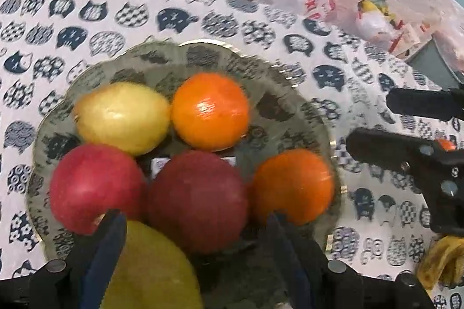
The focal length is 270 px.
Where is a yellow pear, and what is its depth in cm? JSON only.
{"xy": [122, 116], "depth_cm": 19.2}
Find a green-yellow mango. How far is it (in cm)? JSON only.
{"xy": [153, 281], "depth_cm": 12.2}
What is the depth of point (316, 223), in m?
0.175
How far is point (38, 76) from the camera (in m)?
0.262
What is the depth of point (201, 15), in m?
0.289
